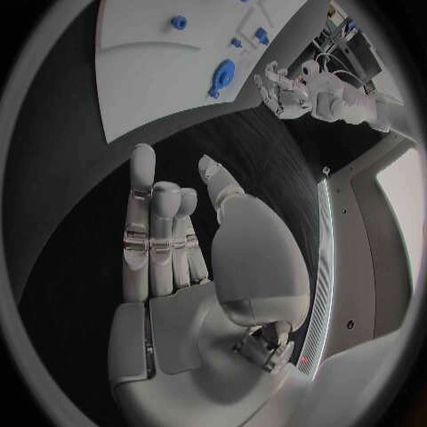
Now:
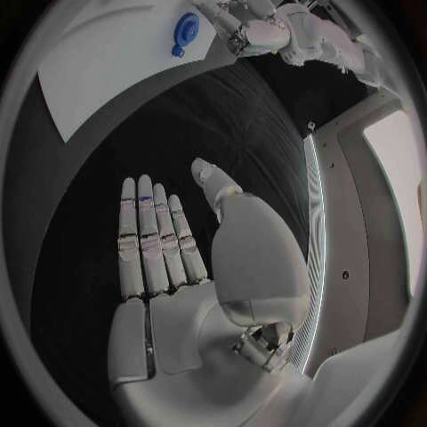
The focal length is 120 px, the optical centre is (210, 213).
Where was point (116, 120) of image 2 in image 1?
[153, 139]
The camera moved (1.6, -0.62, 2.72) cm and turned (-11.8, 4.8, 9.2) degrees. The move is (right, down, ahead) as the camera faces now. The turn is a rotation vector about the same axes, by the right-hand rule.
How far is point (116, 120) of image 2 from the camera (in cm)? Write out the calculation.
Same point in image 1: (153, 139)
Lens distortion: too large to triangulate
Depth by eye ≈ 16.8 cm
